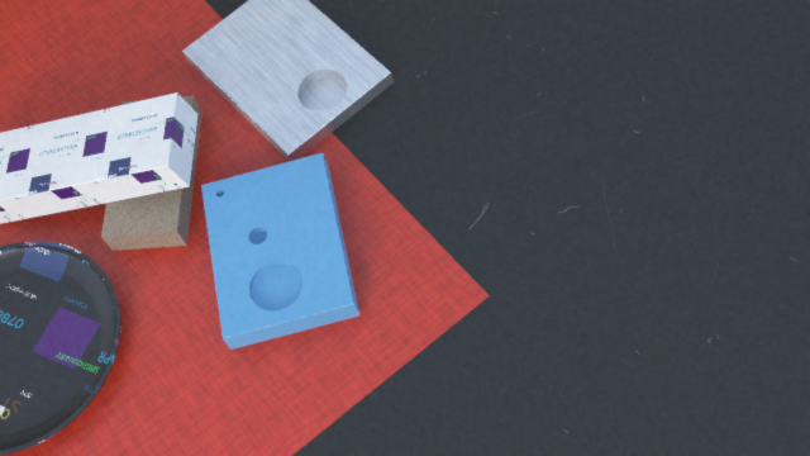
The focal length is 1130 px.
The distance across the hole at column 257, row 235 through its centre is 1.2 centimeters.
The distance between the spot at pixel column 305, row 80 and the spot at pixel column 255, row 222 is 11.3 centimeters.
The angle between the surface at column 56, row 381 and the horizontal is 0°.
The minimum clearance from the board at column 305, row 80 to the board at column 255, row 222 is 0.9 centimeters.
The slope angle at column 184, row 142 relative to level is 78°.
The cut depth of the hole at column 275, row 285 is 0.4 centimeters.
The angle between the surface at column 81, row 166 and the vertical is 78°.
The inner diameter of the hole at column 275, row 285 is 3.3 centimeters.
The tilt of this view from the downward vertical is 30°.
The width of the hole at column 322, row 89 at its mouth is 3.3 centimeters.
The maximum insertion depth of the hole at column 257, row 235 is 0.5 centimeters.
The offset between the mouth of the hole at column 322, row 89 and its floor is 0.9 centimeters.
